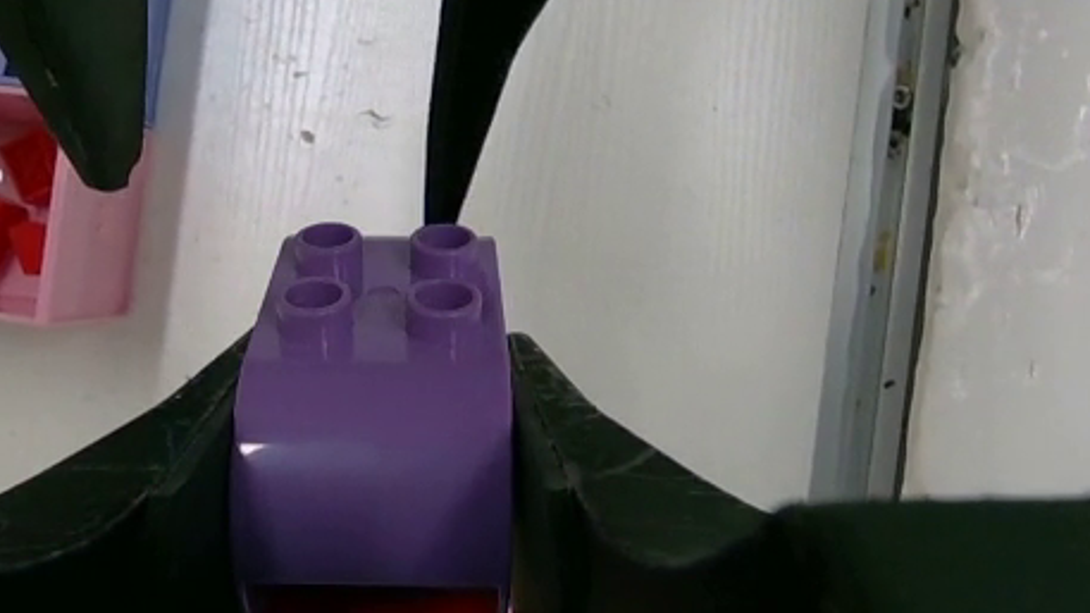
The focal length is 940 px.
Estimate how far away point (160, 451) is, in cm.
9.5
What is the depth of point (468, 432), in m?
0.103
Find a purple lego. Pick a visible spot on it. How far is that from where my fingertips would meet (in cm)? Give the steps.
Where the fingertips would meet: pixel (385, 351), depth: about 14.9 cm
Purple lego: pixel (370, 480), depth: about 10.2 cm
Ahead = object depth - fingertip depth = 10.2 - 14.9 = -4.7 cm
Right of the fingertips: about 0.0 cm
Down from the fingertips: about 0.9 cm
Total distance = sqrt(ahead^2 + right^2 + down^2) = sqrt((-4.7)^2 + 0.0^2 + 0.9^2) = 4.8 cm
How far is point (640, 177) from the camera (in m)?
0.356
